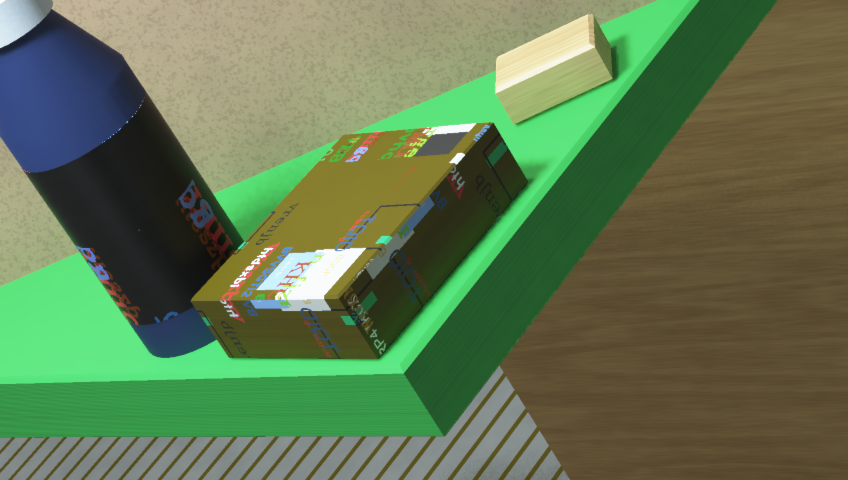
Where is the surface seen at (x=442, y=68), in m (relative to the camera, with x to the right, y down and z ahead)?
(0.007, -0.063, 0.949)

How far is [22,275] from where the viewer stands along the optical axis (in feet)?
3.329

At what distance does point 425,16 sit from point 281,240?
0.127 metres

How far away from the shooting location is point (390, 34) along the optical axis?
37.15 inches

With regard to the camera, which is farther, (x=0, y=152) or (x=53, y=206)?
(x=0, y=152)

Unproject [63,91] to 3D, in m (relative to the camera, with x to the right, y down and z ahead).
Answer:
(-0.117, -0.048, 0.841)

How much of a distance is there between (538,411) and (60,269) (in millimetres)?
1014

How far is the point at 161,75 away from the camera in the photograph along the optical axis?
96.2cm

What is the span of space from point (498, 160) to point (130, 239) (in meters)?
0.125

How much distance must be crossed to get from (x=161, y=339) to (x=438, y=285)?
0.363 ft

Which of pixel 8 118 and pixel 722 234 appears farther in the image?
pixel 722 234

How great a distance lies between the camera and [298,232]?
85.2cm

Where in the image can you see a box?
[361,243]

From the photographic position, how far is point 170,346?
2.899 feet

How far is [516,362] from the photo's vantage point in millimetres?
1956

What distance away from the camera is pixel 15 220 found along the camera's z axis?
100.2cm

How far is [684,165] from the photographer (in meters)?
1.708

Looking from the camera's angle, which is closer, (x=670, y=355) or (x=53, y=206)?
(x=53, y=206)
